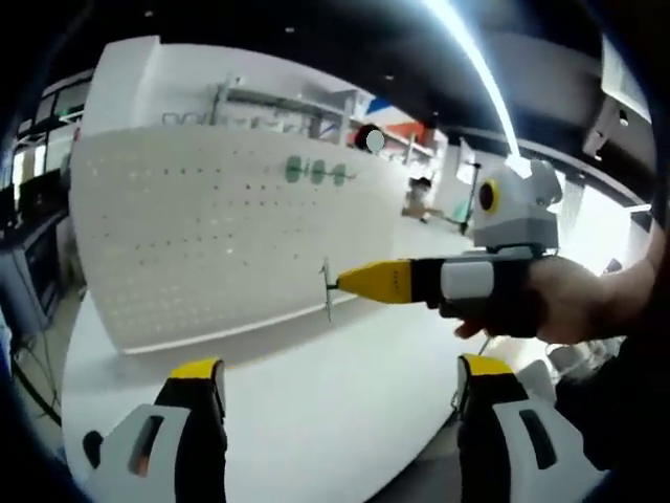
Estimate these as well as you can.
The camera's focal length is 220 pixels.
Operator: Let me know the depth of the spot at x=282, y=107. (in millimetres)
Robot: Approx. 2245 mm.
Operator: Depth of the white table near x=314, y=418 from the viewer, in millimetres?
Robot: Approx. 268 mm.
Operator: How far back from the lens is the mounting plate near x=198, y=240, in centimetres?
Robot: Approx. 28.9 cm.
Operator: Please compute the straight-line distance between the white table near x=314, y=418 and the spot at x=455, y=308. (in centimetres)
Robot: Approx. 27.7 cm.
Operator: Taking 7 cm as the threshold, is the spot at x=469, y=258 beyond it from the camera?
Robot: Yes.
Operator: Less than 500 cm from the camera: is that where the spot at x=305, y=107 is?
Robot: Yes.
